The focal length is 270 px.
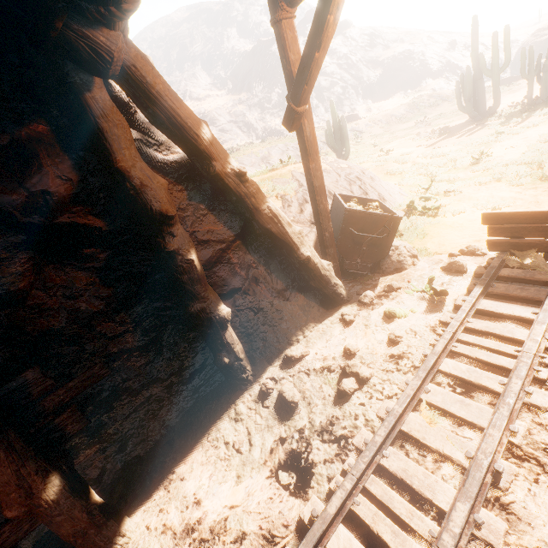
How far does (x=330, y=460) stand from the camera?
2691 mm

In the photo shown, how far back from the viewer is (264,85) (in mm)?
51594

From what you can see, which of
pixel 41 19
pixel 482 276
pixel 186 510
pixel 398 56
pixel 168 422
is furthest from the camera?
pixel 398 56

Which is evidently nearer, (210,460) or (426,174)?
(210,460)

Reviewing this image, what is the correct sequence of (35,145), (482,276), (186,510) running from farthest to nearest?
1. (482,276)
2. (186,510)
3. (35,145)

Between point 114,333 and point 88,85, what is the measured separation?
235 centimetres

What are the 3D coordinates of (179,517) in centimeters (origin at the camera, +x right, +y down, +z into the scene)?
(-93, 240, 270)

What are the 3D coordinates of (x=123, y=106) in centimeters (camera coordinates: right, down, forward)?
(-151, -168, 275)

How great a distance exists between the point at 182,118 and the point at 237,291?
210cm

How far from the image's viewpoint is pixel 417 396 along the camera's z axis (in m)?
2.86

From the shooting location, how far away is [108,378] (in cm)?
312

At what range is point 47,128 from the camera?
2.30m

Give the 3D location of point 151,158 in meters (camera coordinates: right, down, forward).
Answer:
(-1.32, -1.23, 2.93)

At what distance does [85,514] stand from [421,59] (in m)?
57.4

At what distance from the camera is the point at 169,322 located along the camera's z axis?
135 inches

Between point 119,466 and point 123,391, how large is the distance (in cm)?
99

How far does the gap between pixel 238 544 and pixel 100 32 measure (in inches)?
163

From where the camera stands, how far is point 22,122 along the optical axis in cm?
217

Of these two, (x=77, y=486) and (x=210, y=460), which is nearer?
(x=77, y=486)

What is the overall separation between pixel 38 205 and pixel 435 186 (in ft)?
35.6

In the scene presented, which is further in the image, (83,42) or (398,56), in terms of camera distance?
(398,56)

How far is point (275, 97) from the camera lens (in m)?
49.1

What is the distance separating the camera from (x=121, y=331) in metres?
3.05
